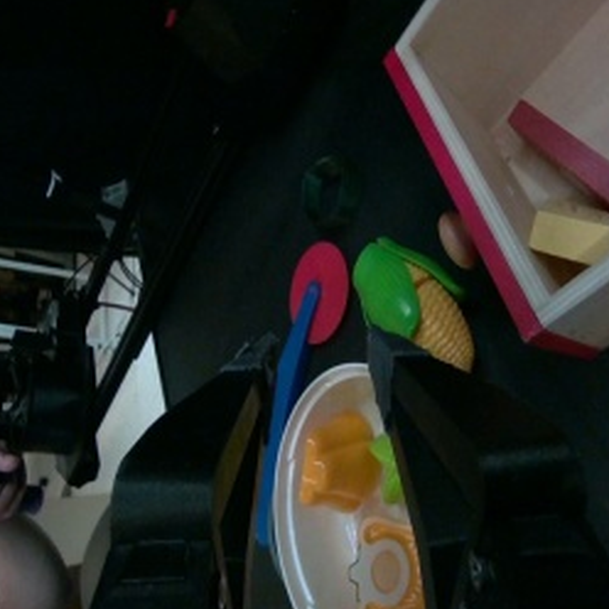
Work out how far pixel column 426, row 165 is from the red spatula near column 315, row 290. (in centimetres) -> 10.8 centimeters
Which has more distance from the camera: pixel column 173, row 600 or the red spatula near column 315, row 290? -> The red spatula near column 315, row 290
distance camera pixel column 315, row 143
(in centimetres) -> 35.5 centimeters
